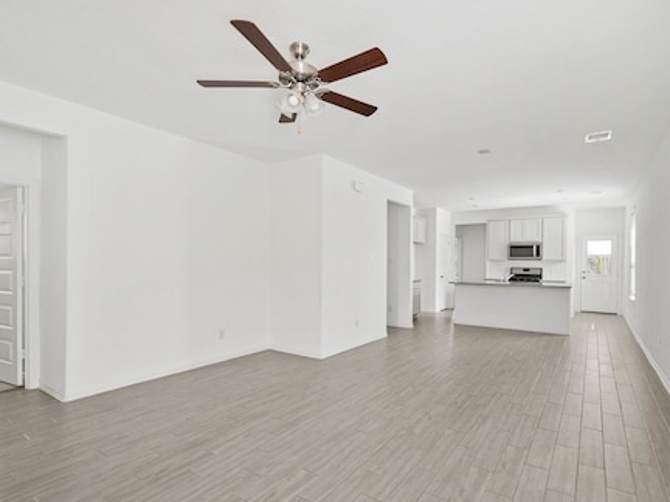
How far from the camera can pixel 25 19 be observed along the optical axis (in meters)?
2.54

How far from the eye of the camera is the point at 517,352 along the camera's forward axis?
5.08m

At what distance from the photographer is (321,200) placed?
16.4ft

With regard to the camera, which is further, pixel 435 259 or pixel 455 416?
pixel 435 259

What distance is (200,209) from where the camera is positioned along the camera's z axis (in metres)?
4.81

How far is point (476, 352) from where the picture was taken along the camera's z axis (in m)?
5.13

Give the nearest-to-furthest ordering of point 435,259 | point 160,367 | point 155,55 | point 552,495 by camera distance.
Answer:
point 552,495, point 155,55, point 160,367, point 435,259

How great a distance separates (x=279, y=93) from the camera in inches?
124

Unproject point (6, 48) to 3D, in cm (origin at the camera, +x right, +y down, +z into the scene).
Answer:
(-229, -143, 290)

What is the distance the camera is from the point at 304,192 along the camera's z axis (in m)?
5.23

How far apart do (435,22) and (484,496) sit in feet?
9.29

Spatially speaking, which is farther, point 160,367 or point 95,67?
point 160,367

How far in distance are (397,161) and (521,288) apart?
382 centimetres

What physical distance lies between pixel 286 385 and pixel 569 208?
328 inches

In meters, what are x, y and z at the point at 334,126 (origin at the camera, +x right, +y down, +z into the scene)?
(0.04, -1.33, 3.94)

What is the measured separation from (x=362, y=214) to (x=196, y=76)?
325cm

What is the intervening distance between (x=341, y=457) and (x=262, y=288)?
11.1 feet

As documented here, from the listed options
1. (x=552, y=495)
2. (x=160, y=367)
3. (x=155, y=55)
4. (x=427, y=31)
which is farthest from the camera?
(x=160, y=367)

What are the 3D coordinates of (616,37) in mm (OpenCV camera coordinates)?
(1841, -1377, 2186)

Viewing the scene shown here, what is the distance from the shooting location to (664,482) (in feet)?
6.29

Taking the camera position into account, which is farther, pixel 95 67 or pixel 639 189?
pixel 639 189

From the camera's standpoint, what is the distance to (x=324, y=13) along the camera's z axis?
2.18 m

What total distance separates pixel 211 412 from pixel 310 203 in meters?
2.93
